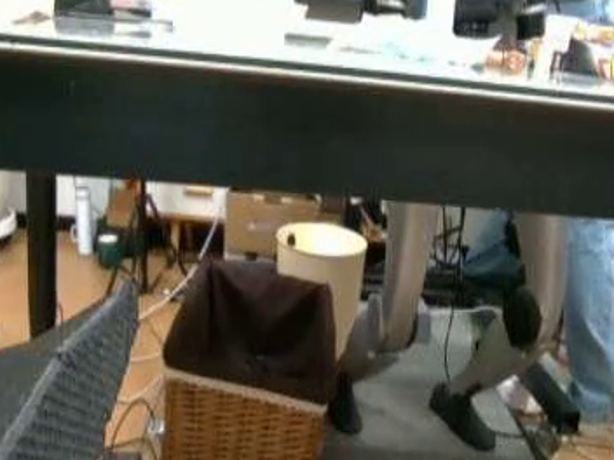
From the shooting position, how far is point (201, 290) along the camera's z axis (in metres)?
1.295

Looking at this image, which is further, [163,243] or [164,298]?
[163,243]

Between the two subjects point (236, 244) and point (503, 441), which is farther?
point (236, 244)

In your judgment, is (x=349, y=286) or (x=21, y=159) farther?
(x=349, y=286)

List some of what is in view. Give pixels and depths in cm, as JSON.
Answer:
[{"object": "wicker basket", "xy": [243, 427], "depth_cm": 105.6}]

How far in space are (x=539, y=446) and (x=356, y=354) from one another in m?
0.566

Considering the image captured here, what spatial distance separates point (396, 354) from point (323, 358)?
16.3cm

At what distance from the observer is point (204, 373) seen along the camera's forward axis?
1.034 m

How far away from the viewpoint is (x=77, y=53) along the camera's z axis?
25.2cm

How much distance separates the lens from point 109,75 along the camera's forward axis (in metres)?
0.255

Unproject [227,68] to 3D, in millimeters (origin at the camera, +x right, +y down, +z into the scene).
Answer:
(-35, -53, 256)

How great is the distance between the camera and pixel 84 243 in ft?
8.327

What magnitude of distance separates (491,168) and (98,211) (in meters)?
2.586

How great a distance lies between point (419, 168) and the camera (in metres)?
0.272

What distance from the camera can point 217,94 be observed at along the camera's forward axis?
0.258m

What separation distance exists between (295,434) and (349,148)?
846 mm

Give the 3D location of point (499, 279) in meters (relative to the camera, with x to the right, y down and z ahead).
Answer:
(0.731, 0.140, 2.106)

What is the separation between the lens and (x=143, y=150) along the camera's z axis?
26.6 centimetres
